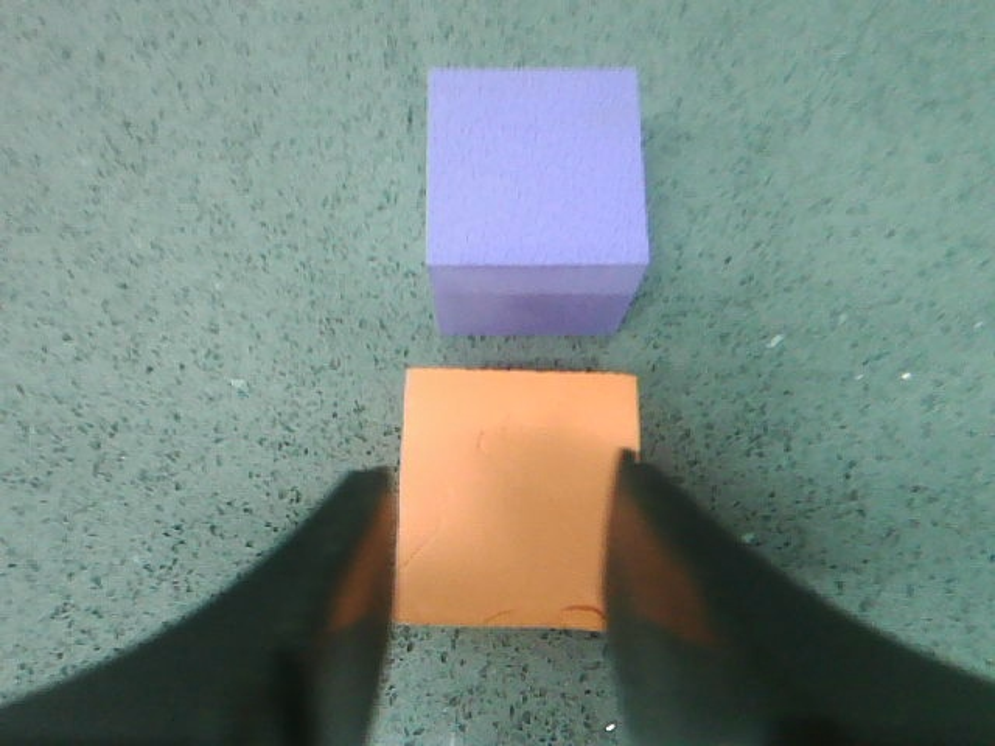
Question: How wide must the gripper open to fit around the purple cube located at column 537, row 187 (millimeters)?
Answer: 60

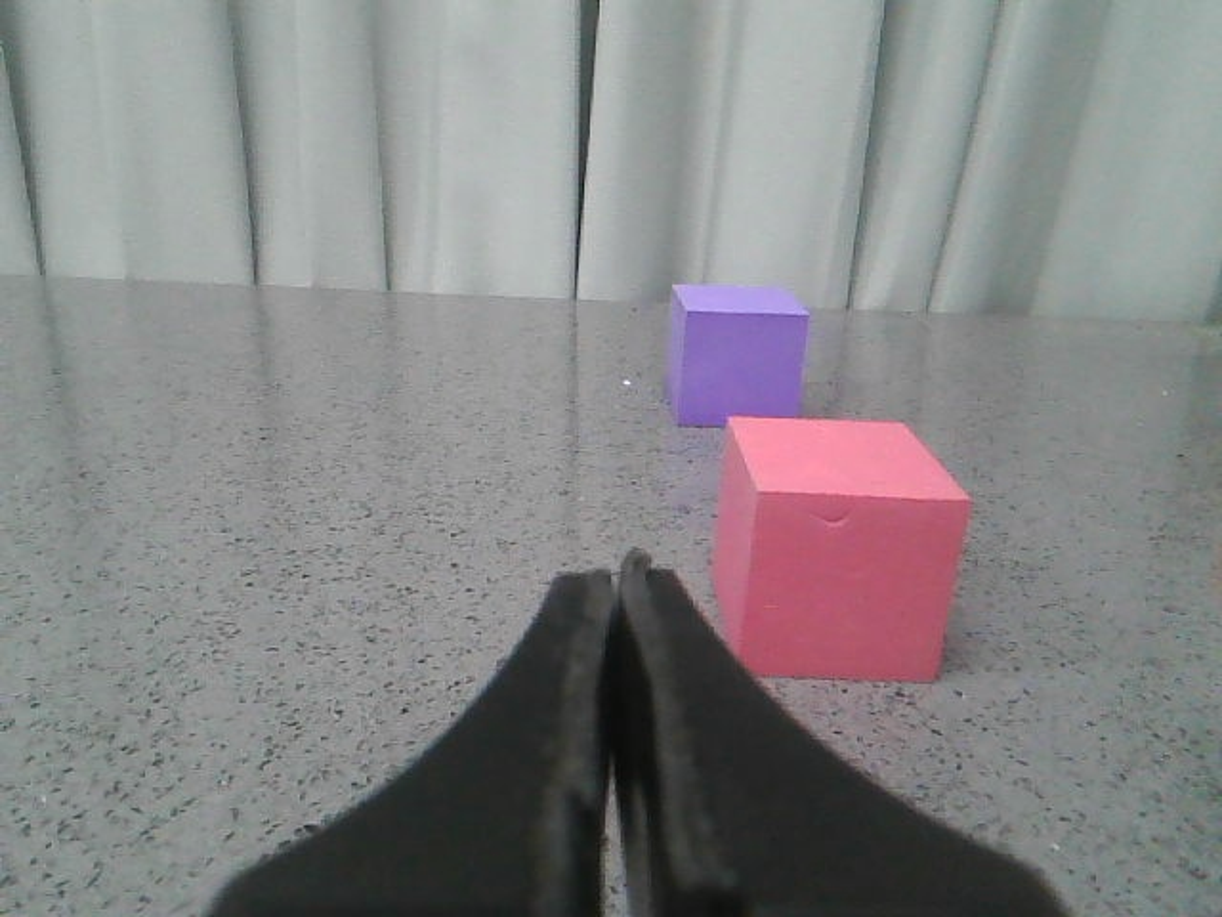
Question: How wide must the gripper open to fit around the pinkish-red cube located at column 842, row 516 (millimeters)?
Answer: 78

